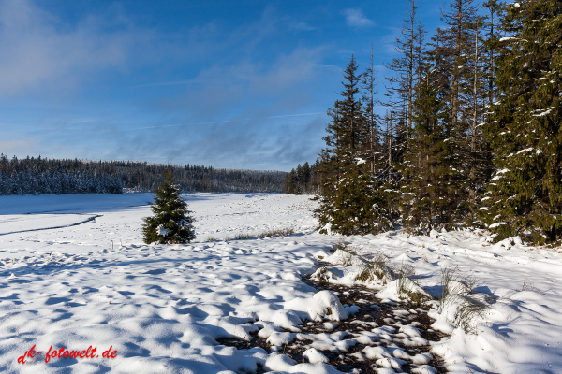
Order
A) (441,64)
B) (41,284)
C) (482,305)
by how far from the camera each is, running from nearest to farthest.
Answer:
1. (482,305)
2. (41,284)
3. (441,64)

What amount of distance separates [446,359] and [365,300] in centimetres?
179

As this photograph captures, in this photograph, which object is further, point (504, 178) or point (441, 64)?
point (441, 64)

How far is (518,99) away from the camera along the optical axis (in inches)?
320

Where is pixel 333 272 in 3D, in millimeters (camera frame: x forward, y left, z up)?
(5945, -1157, -1873)

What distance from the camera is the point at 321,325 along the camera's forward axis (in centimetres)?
366

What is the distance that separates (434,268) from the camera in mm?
6133

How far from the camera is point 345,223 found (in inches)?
457

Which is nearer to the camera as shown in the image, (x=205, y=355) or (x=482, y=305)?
(x=205, y=355)

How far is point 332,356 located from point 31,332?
3.40 m

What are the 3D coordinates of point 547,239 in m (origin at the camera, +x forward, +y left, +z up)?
(7.54, -7.38, -1.47)

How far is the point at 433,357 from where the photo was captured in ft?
9.56

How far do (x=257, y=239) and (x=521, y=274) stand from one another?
7990mm

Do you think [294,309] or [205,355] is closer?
[205,355]

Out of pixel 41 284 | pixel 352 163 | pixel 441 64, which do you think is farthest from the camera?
pixel 441 64

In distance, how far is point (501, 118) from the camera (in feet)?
28.7

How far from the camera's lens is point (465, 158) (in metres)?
12.0

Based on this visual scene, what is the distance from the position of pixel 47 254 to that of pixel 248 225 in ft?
43.1

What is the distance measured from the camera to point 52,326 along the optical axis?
3230 mm

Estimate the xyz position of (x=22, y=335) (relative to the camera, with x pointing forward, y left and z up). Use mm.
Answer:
(3004, 2850, -1640)

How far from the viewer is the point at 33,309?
151 inches

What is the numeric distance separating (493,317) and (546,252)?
5203 mm

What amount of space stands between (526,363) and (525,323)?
3.37ft
